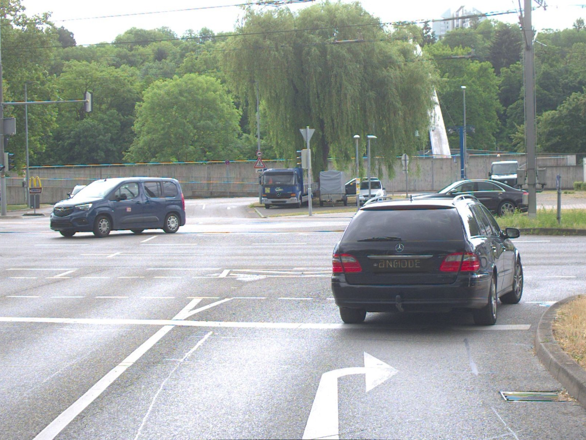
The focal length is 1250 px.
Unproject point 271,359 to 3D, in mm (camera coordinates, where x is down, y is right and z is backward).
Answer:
(1311, -207, -11852)

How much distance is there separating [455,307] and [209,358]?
2893mm

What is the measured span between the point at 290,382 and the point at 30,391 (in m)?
2.13

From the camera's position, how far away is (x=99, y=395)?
9712mm

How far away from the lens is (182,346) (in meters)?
12.9

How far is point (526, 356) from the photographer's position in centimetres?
1204

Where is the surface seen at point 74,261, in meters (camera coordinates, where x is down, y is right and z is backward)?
(0.91, -4.83, -27.76)

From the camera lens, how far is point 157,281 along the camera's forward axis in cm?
2218

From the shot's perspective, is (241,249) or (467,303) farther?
(241,249)

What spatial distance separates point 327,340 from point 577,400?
13.9ft

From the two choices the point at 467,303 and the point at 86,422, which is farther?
the point at 467,303

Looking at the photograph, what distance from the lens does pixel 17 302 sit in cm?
1799

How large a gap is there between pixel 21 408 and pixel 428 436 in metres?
2.95

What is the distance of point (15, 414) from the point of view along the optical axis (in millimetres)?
8709

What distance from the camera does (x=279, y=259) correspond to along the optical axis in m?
27.6

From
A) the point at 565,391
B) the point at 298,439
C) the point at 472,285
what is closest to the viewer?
the point at 298,439

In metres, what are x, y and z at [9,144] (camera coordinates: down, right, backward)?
(-4.69, -17.73, -78.49)

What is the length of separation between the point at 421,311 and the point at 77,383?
451 cm

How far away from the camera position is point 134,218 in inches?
1485

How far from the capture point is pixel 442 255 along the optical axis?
13411mm

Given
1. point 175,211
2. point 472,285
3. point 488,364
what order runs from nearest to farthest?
point 488,364, point 472,285, point 175,211

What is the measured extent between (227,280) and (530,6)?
59.3ft

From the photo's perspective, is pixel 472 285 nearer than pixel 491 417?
No
